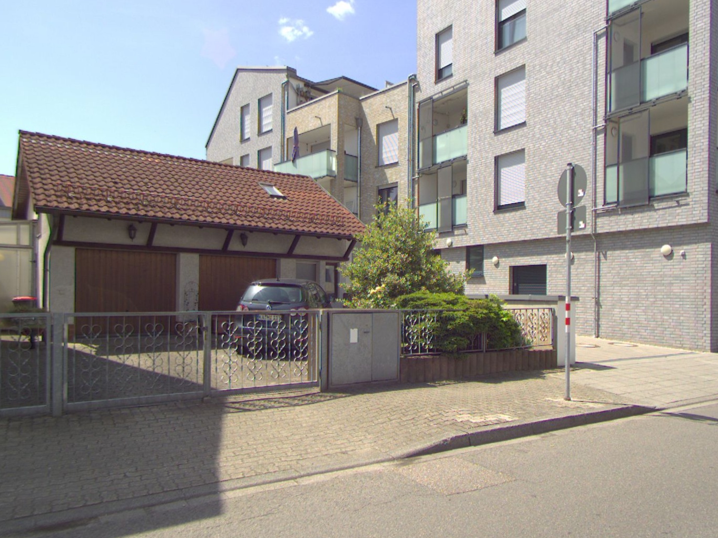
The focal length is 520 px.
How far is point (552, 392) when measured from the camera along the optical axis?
752cm

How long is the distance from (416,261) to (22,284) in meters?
10.6

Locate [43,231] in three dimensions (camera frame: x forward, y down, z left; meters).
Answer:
(11.94, -0.85, 7.40)

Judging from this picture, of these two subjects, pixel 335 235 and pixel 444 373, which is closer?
pixel 444 373

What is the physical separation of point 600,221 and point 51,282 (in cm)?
1531

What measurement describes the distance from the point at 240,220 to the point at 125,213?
282cm

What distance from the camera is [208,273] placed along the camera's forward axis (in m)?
14.3

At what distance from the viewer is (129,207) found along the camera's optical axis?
38.4ft

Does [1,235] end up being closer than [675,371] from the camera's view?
No

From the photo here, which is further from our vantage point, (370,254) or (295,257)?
(295,257)

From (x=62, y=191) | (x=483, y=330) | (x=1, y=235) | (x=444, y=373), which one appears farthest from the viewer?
(x=1, y=235)

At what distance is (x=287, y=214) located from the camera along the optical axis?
14.7 metres

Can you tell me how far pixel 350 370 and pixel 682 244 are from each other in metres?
11.4

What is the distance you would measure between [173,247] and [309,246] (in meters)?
4.23

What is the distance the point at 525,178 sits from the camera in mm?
18578

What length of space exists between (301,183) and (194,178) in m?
4.27

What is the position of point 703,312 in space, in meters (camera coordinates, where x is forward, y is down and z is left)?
(14.03, 1.12, -9.08)

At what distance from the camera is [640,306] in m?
15.4

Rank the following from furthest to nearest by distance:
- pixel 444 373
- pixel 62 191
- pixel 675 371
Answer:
pixel 62 191 > pixel 675 371 > pixel 444 373

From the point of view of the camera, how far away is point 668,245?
1479 cm

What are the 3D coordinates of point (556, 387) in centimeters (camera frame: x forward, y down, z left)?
(804, 176, -303)

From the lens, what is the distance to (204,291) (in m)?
14.2

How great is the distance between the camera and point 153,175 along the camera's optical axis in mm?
14101
